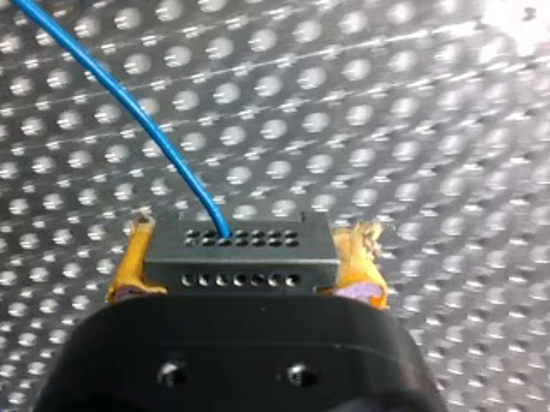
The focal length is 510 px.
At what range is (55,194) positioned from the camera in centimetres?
26.6

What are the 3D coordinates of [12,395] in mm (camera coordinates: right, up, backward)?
(-163, -118, -310)

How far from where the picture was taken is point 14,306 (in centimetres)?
29.2

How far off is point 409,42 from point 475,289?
126 millimetres

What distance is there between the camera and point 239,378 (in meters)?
0.071

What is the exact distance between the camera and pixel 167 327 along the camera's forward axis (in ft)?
0.261

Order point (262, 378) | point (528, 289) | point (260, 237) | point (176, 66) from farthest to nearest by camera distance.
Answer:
point (528, 289), point (176, 66), point (260, 237), point (262, 378)

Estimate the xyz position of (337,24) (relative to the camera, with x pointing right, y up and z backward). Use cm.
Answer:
(2.7, 8.0, -23.1)

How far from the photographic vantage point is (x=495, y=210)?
0.254 metres

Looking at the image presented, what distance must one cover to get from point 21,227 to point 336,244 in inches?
8.28

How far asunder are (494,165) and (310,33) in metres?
0.104

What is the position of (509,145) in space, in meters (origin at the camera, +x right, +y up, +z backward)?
(0.106, 0.028, -0.243)

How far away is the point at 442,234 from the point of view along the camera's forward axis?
25.9 centimetres

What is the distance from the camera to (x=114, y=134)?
0.254 metres

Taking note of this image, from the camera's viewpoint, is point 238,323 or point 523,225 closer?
point 238,323

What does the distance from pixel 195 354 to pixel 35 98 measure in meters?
0.220

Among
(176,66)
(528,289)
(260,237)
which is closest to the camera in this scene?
(260,237)

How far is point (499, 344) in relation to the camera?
0.276 m

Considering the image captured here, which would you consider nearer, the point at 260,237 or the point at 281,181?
the point at 260,237

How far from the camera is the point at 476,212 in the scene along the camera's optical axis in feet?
0.834

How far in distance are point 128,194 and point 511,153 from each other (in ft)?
0.609

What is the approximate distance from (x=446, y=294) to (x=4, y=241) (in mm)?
238

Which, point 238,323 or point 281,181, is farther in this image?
point 281,181
